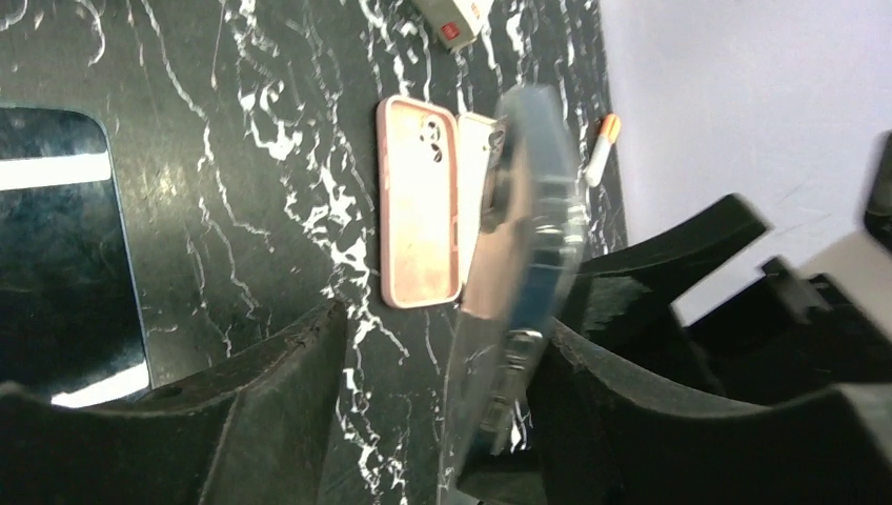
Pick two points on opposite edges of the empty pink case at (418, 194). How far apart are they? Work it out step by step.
True span ≈ 15.4 cm
Edges: (416, 100), (421, 307)
Span in pixels = √((421 − 416)² + (307 − 100)²) = 207 px
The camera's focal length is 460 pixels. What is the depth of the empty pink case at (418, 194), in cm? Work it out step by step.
Distance from the camera = focal length × true span ÷ span in pixels = 460 × 15.4 ÷ 207 = 34.2 cm
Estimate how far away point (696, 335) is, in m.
0.191
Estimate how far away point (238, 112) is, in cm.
24.8
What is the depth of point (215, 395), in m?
0.073
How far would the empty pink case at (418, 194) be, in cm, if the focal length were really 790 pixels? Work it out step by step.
Distance from the camera = focal length × true span ÷ span in pixels = 790 × 15.4 ÷ 207 = 58.8 cm
